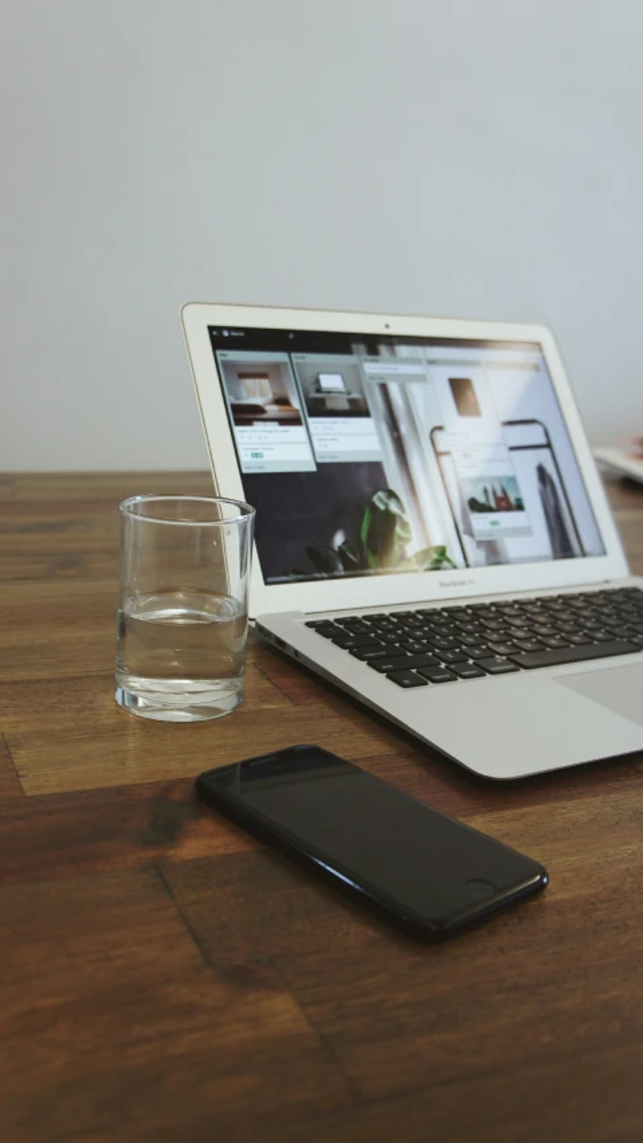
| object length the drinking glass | 98 mm |
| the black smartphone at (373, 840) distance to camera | 619 mm |
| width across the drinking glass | 56 mm |
